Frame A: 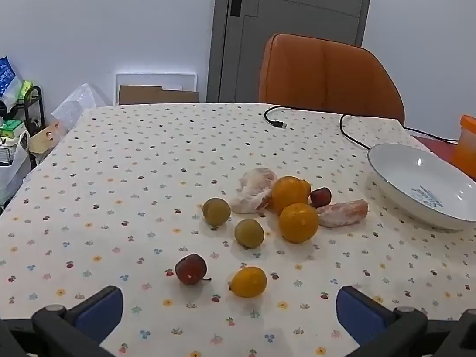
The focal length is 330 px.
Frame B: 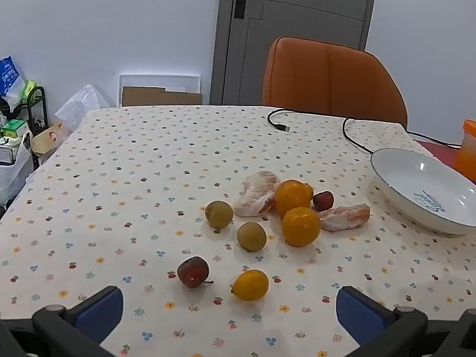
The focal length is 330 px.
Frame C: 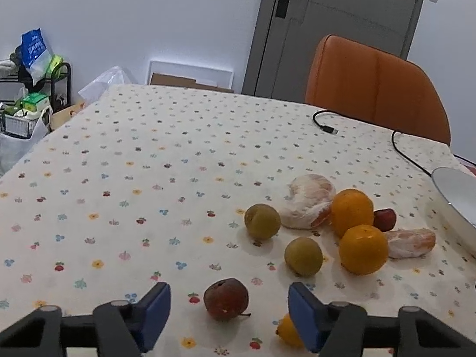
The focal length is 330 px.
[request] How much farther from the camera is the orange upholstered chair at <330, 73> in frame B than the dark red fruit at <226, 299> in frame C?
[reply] 63.3 cm.
